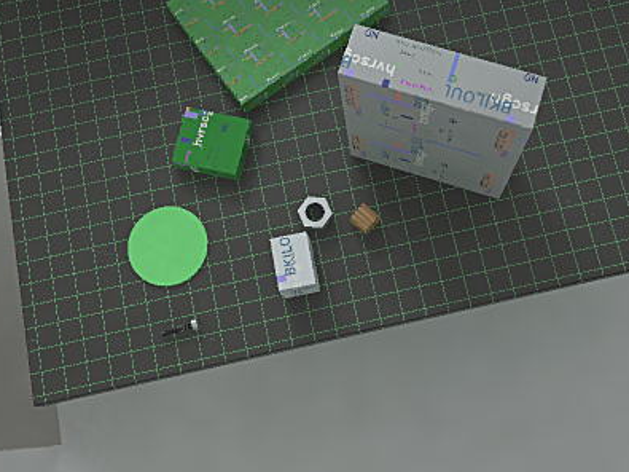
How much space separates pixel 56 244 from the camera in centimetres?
117.5

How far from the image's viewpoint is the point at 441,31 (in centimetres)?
118.8

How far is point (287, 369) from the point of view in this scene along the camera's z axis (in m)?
1.96

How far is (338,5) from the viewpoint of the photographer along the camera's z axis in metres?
1.17

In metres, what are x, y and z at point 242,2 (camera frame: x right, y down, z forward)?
(-0.096, -0.313, 1.184)

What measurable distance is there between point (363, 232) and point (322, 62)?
243 mm

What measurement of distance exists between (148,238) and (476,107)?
0.49 metres

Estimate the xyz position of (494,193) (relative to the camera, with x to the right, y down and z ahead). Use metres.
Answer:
(0.228, -0.053, 1.118)

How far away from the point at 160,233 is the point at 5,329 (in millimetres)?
780

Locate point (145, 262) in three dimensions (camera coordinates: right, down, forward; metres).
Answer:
(-0.215, 0.033, 1.156)

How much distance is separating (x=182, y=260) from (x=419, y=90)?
428 mm

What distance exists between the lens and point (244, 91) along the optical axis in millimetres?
1158

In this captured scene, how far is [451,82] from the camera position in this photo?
87.0 cm

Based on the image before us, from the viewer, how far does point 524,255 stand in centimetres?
111.9

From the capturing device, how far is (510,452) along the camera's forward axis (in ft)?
6.19

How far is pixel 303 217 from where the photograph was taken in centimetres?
113.2
